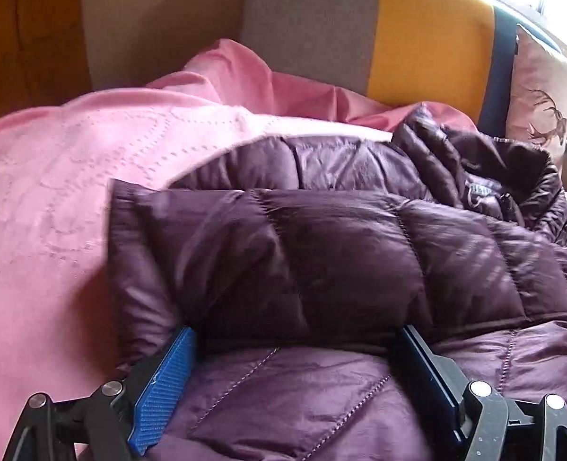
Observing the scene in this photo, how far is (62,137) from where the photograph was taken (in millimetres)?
255

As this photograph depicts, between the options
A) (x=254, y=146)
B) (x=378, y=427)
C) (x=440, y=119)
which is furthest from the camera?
(x=440, y=119)

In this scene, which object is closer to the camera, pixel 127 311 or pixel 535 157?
pixel 127 311

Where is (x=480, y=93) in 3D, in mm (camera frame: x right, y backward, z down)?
(604, -684, -446)

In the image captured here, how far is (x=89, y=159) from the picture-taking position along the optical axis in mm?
217

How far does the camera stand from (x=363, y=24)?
64.3cm

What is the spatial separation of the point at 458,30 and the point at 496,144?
70.1cm

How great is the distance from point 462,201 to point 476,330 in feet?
0.364

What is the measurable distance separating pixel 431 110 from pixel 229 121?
25.83 inches

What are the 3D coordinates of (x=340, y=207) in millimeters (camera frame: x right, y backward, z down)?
(21, -108, -9)

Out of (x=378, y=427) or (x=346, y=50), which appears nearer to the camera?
(x=378, y=427)

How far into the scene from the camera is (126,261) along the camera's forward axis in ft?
0.322

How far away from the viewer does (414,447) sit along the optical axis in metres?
0.058

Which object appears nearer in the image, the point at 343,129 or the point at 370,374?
the point at 370,374

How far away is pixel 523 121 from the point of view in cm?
61.5

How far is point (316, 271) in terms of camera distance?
0.324 ft

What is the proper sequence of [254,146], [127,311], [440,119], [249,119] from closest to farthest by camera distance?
[127,311] < [254,146] < [249,119] < [440,119]

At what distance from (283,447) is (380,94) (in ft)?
2.842

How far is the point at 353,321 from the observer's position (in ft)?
0.312

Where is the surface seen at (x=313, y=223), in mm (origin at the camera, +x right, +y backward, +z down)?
(11, -105, -3)

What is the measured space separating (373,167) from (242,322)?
12.4 cm

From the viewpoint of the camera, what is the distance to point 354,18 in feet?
2.087

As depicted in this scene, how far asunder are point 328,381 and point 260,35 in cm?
86.0
